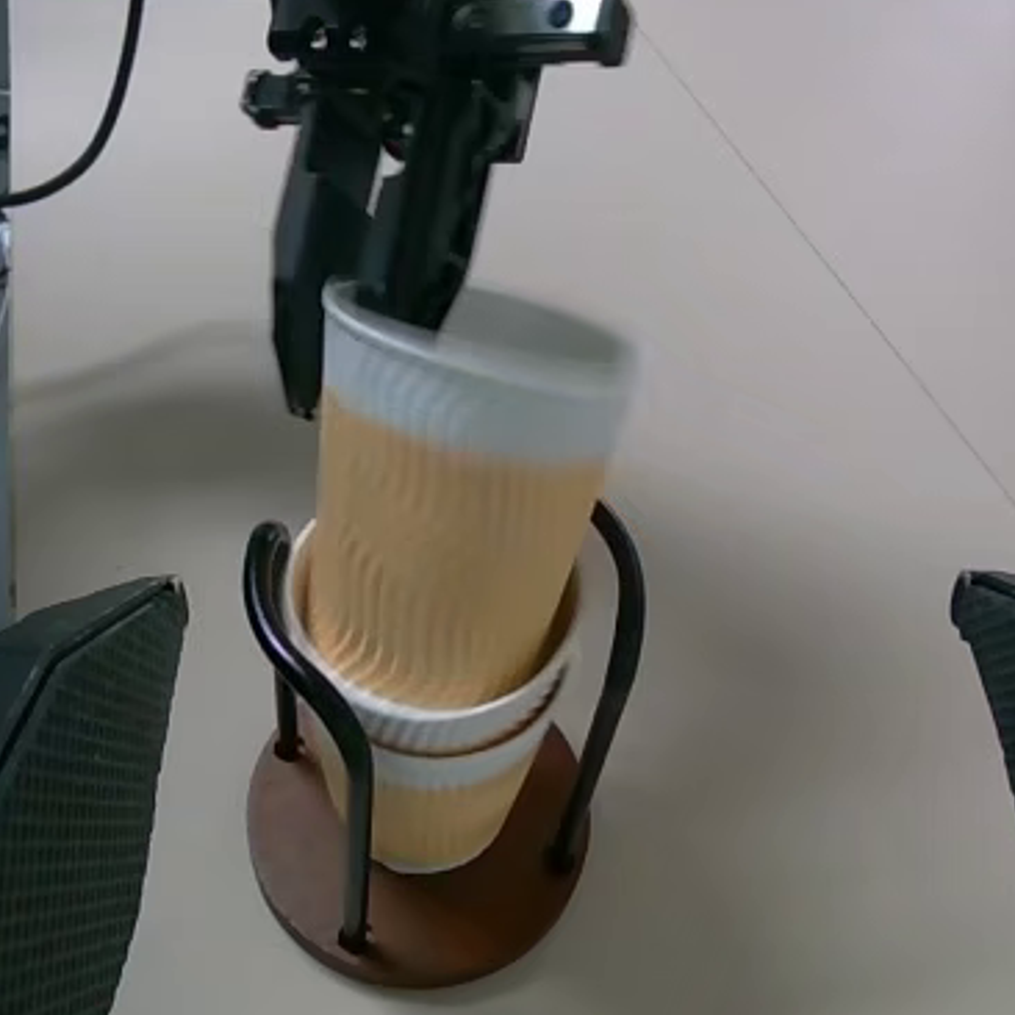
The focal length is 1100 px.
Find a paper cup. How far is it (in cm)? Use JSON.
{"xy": [467, 434], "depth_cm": 20.8}
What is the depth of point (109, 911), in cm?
8.1
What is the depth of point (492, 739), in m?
0.26
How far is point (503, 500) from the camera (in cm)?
21.7
